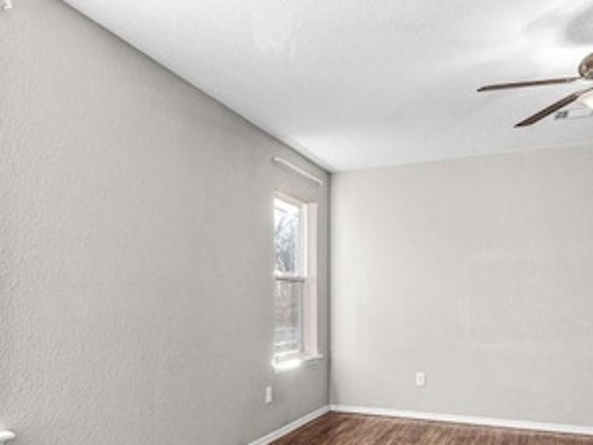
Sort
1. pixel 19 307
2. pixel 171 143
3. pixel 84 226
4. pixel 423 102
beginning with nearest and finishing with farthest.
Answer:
pixel 19 307, pixel 84 226, pixel 171 143, pixel 423 102

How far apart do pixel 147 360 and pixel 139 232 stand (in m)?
0.72

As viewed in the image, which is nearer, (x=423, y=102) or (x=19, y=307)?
(x=19, y=307)

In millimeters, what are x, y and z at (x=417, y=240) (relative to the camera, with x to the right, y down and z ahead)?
(1208, 222, 5278)

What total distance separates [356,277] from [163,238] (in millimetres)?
2850

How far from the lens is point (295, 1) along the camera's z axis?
262 centimetres

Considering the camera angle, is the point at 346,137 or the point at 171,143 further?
the point at 346,137

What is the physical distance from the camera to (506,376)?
4742 millimetres

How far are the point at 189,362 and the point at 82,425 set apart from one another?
91cm

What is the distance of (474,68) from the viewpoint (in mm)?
3301

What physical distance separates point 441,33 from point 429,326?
302 centimetres

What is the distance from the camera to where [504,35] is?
2.93 m

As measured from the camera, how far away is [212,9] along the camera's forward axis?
269 cm

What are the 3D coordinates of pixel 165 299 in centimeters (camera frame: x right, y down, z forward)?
(-78, 47, 304)

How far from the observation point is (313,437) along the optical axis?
4.26m

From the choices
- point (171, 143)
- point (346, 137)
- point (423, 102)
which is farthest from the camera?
point (346, 137)

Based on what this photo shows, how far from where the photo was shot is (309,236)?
17.7ft

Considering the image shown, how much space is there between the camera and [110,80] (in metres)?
2.82

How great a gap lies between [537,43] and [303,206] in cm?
281

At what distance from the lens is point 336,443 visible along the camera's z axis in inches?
161

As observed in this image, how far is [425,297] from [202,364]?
2665 millimetres

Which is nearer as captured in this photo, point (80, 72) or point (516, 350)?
point (80, 72)

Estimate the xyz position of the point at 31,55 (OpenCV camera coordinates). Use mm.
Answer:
(-1147, -694, 2381)
